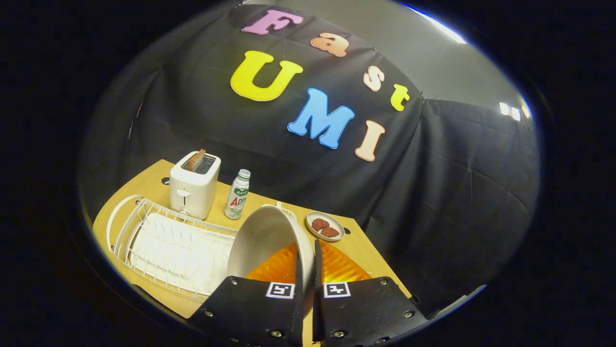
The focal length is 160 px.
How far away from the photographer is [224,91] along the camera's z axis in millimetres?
549

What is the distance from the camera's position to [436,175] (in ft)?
2.742

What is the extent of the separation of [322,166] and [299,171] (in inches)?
5.64

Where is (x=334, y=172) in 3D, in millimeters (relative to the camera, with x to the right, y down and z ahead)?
(140, -55, 989)

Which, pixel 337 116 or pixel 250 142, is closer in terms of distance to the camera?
pixel 250 142

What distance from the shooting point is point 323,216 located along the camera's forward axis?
0.782 metres

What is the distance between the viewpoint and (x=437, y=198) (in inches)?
31.37

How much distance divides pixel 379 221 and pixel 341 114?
2.999ft

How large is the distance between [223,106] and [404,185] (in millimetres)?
1280

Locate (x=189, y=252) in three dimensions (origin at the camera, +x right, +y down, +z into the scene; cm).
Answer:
(-31.1, 21.2, 26.4)

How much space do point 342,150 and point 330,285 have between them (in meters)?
0.935

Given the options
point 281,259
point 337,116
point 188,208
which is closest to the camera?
point 281,259

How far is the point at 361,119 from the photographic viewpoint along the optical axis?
893mm

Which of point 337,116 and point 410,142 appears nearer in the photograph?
point 337,116

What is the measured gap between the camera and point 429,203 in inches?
32.99

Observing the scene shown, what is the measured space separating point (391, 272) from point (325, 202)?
0.672 metres

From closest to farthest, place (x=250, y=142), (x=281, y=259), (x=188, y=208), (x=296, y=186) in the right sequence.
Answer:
(x=281, y=259), (x=188, y=208), (x=250, y=142), (x=296, y=186)

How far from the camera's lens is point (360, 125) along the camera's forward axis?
90.9 centimetres

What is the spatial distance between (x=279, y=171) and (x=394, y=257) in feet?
3.442

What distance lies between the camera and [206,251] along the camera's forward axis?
303 mm

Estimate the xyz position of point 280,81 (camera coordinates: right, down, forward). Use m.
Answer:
(-0.159, -0.566, 0.630)

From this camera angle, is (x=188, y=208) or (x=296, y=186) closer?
(x=188, y=208)

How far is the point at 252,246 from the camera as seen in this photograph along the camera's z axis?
21.0 centimetres
